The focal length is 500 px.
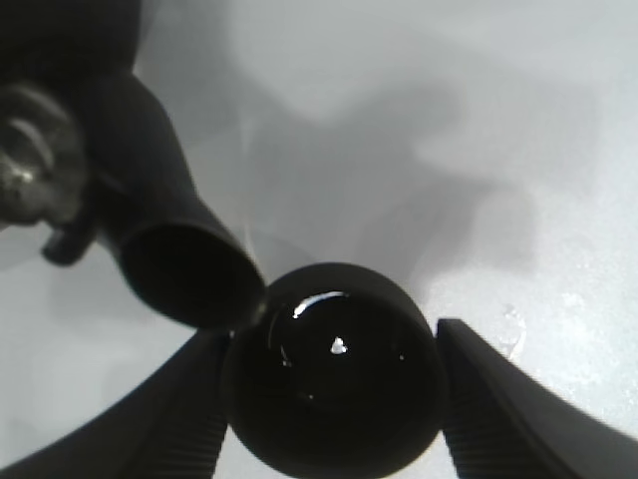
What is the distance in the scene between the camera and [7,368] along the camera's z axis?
16.7 cm

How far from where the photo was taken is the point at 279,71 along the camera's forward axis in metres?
0.145

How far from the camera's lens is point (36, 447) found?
17.1cm

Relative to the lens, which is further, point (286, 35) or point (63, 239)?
point (286, 35)

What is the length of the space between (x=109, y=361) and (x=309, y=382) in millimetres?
72

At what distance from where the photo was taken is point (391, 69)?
14.2 cm

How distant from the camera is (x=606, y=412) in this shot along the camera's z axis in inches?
6.03

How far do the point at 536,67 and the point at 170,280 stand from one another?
0.389ft

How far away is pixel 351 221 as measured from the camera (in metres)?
0.150

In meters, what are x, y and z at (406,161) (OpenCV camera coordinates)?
(0.025, -0.018, 0.146)

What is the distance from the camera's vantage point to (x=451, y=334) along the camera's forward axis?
105 millimetres

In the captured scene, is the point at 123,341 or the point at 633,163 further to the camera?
the point at 123,341

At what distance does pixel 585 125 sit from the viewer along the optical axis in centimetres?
14.1

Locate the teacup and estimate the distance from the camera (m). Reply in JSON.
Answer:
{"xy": [334, 383], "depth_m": 0.135}

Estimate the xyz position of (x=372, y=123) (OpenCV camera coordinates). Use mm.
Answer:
(15, -29, 145)

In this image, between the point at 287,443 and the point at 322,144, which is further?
the point at 322,144

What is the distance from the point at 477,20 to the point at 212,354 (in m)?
0.111

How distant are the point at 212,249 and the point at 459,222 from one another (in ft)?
0.320
